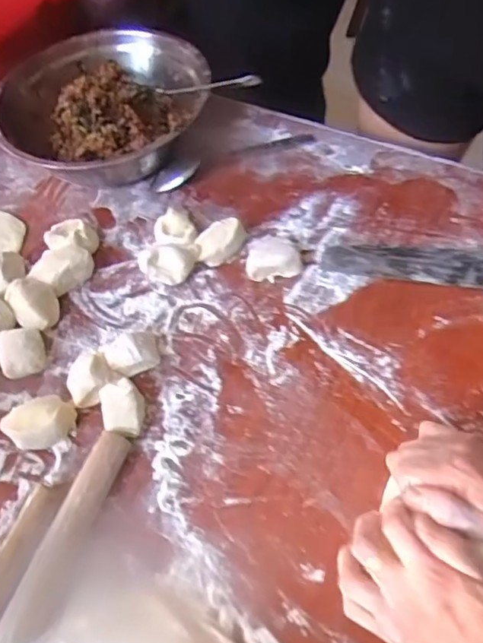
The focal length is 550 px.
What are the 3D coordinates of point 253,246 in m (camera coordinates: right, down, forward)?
(0.013, -0.078, 0.574)

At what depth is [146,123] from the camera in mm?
652

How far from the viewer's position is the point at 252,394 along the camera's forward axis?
1.580 feet

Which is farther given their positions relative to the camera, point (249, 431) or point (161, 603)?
point (249, 431)

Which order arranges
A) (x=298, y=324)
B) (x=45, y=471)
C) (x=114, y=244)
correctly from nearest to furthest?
1. (x=45, y=471)
2. (x=298, y=324)
3. (x=114, y=244)

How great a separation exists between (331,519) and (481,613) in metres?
0.13

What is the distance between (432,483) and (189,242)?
1.063 feet

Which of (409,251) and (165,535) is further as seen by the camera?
(409,251)

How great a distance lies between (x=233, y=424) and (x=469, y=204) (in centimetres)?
34.8

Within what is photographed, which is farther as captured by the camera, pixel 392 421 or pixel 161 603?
pixel 392 421

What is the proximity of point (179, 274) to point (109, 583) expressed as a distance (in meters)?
0.28

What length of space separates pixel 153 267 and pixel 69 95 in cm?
25.2

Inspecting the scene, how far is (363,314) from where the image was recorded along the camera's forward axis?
20.58 inches

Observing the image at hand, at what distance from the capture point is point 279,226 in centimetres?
58.5

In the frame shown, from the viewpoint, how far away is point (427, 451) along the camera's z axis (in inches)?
15.02

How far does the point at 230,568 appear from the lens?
1.338 ft

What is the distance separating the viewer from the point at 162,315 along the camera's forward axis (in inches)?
20.96

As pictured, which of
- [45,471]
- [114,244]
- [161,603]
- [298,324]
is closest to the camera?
[161,603]

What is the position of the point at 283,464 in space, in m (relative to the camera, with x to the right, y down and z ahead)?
(0.034, 0.117, 0.446)

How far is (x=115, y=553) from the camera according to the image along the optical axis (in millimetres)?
410

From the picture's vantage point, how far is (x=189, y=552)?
0.41 metres

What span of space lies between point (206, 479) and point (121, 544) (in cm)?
8.1

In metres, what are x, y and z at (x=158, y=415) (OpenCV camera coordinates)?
(-0.072, 0.082, 0.475)
